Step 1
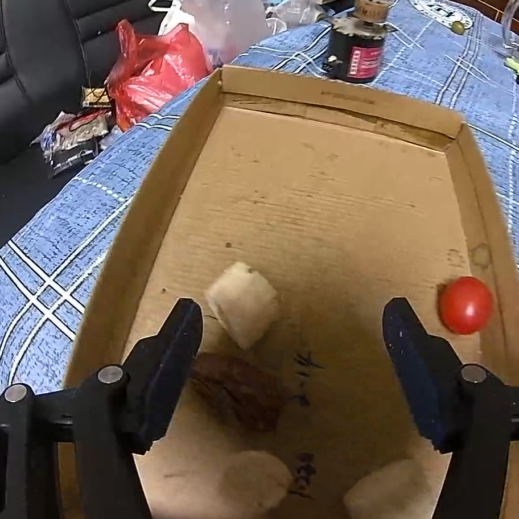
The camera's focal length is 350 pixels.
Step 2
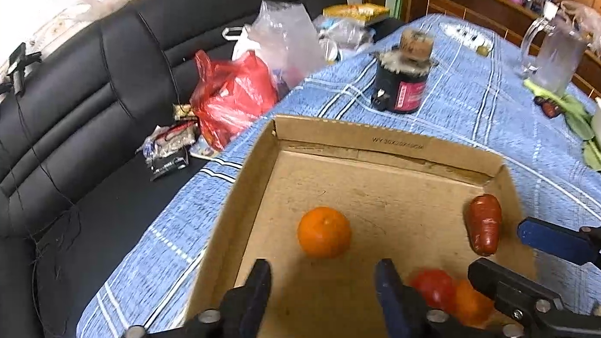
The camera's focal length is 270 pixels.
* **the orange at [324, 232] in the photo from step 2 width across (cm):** 3.4
